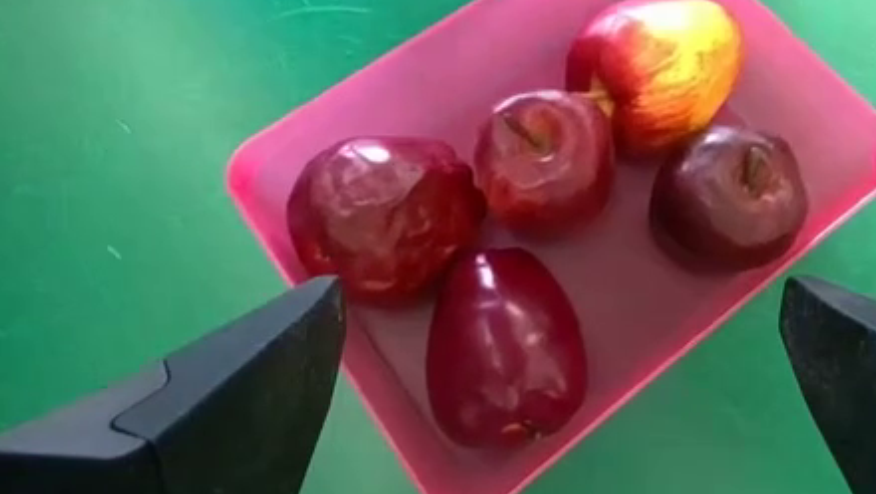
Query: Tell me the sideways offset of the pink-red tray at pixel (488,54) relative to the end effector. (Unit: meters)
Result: Left 0.028 m.
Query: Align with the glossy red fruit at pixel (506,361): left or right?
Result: Left.
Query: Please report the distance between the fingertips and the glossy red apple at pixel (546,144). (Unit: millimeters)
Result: Roughly 175 mm.
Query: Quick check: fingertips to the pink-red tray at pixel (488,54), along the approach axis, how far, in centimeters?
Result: Roughly 25.4 cm.
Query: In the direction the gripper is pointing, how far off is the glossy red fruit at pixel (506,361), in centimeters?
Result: Roughly 12.6 cm.
